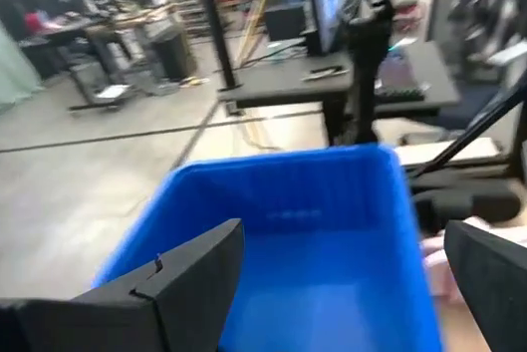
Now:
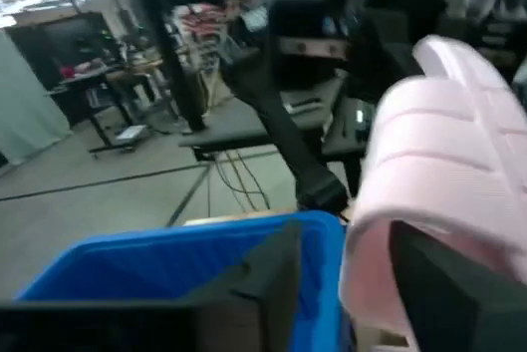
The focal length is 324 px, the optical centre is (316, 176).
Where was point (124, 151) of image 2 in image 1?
[107, 110]
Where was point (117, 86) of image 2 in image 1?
[97, 41]
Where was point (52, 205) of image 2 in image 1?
[35, 162]
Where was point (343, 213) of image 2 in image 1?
hidden
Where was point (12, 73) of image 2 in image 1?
out of view
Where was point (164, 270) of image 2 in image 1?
[252, 188]
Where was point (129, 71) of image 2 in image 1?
[110, 26]
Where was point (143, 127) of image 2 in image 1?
[127, 86]
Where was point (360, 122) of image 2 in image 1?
[378, 87]
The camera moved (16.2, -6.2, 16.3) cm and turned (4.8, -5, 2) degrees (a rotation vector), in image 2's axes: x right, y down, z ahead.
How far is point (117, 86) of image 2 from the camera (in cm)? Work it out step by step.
Match in image 1: (97, 41)
Lens distortion: small
With the camera's turn undone = (97, 41) rotated by (-4.8, 5, -2) degrees = (138, 84)
Disparity in x = 138 - 117 = 21 px
Pixels from centre = 138 - 316 = -178 px
Depth = (focal length * move right - pixels from centre * move ahead) / disparity = (324 * 16.2 - (-178) * 16.3) / 21 = (5248.8 - (-2901.4)) / 21 = 8150.2 / 21 = 388.1 cm
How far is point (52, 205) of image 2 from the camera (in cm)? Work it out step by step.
Match in image 1: (35, 162)
Lens distortion: small
With the camera's turn undone = (35, 162) rotated by (-4.8, 5, -2) degrees = (81, 198)
Disparity in x = 81 - 52 = 29 px
Pixels from centre = 81 - 316 = -235 px
Depth = (focal length * move right - pixels from centre * move ahead) / disparity = (324 * 16.2 - (-235) * 16.3) / 29 = (5248.8 - (-3830.5)) / 29 = 9079.3 / 29 = 313.1 cm
